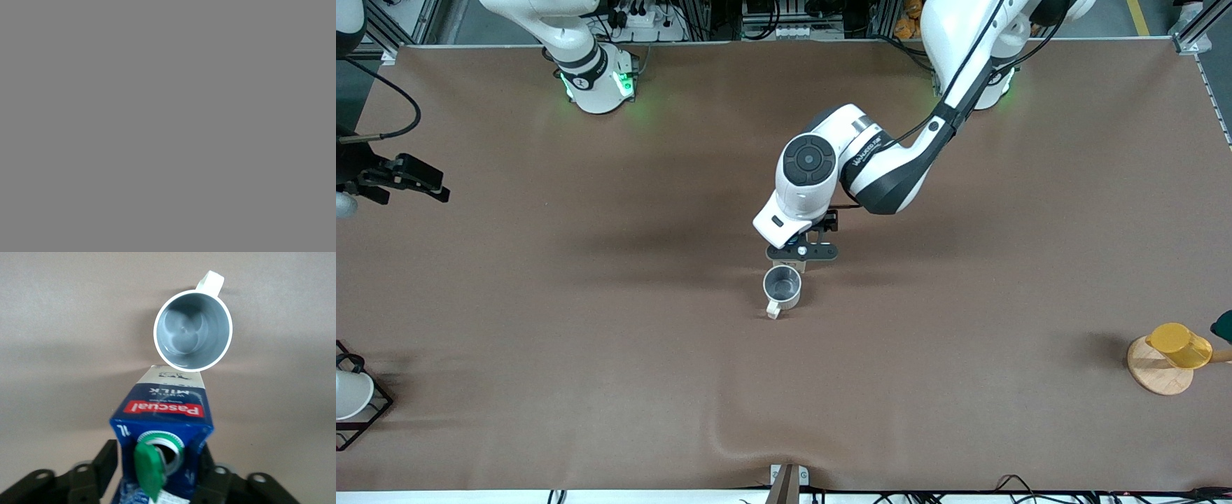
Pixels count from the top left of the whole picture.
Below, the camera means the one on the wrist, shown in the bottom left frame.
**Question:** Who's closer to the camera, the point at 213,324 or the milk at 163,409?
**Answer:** Should be the milk at 163,409.

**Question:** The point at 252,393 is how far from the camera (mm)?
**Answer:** It's about 331 mm away.

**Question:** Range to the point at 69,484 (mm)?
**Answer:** The point at 69,484 sits about 105 mm away.

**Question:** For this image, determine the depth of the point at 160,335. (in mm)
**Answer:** Close to 284 mm.

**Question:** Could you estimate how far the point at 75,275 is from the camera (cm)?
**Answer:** Maybe 27.7 cm.

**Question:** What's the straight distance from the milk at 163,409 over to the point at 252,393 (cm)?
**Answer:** It comes to 23.8 cm.

